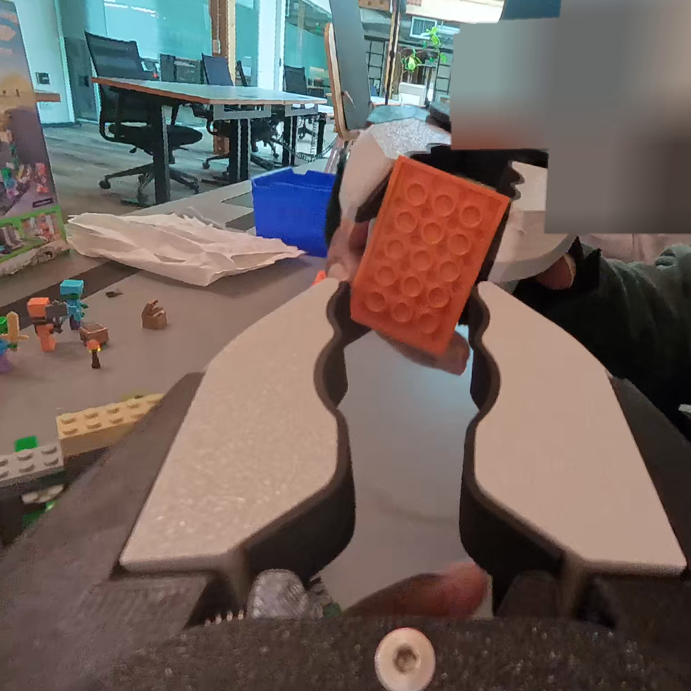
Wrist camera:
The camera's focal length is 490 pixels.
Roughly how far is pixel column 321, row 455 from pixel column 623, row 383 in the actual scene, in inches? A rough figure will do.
2 in.

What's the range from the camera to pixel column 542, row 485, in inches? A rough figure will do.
3 in.

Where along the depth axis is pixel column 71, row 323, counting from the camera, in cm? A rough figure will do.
49 cm.

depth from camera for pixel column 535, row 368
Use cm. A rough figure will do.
9 cm.

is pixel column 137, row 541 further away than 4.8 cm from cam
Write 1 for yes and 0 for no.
1

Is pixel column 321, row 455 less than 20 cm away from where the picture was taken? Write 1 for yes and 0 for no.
1

